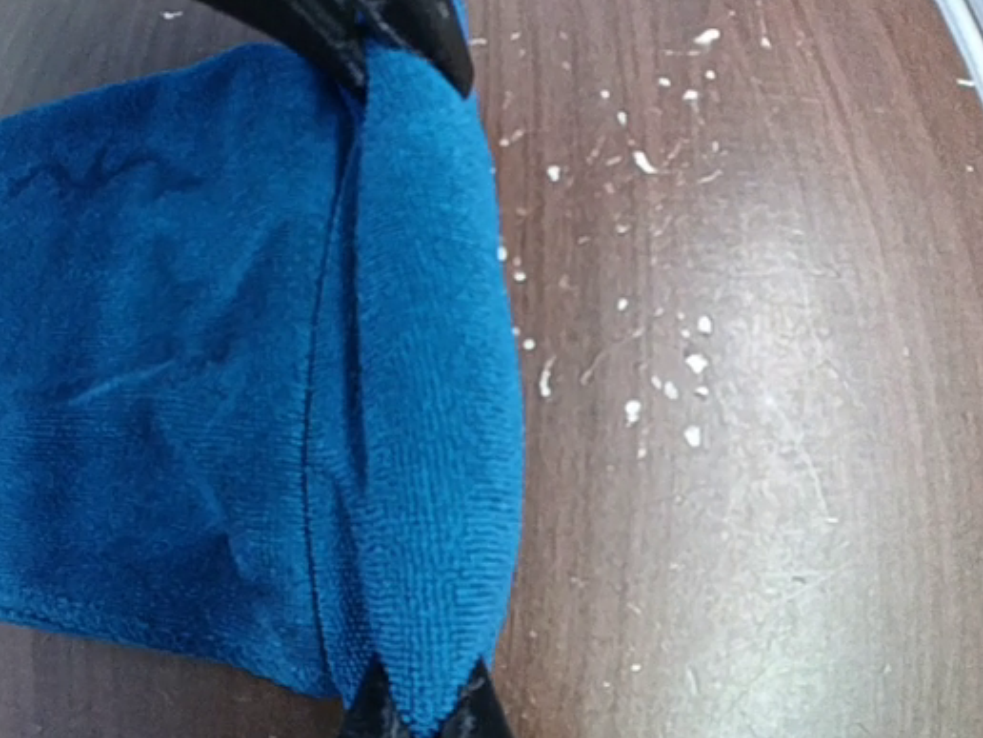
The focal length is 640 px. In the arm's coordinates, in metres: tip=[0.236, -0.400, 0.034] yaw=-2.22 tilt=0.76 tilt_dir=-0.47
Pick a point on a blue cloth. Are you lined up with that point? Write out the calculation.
Blue cloth: pixel (157, 367)
Going straight down, the gripper lands at: (446, 658)
Gap right in the picture: about -0.060 m
Gap up in the picture: about 0.057 m
Picture right, in the arm's axes = (cos(yaw), sin(yaw)) = (cos(-2.22), sin(-2.22)) = (-0.605, -0.797)
Picture up, in the arm's axes = (-sin(yaw), cos(yaw)) = (0.797, -0.605)
Move = gap right * picture right + gap up * picture up = -0.060 * (-0.605, -0.797) + 0.057 * (0.797, -0.605) = (0.082, 0.013) m
New position = tip + move = (0.236, -0.400) + (0.082, 0.013) = (0.318, -0.387) m
Length of the move = sqrt(0.082^2 + 0.013^2) = 0.083 m
Lined up (within 0.02 m)? 0.083 >= 0.02, so no
